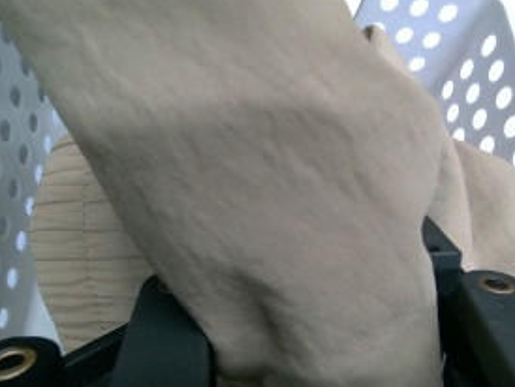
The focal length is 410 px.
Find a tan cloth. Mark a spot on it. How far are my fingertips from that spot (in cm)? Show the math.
Where the fingertips would meet: pixel (322, 239), depth ≈ 11.2 cm
Tan cloth: pixel (264, 207), depth ≈ 6.4 cm
Ahead = object depth − fingertip depth = 6.4 − 11.2 = -4.8 cm
Right of the fingertips ≈ -1.4 cm
Down from the fingertips ≈ -0.8 cm
Distance = √(ahead² + right² + down²) = √((-4.8)² + (-1.4)² + (-0.8)²) = 5.1 cm
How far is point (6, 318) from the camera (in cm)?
14.8
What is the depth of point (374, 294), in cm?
6.6
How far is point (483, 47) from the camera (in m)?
0.19
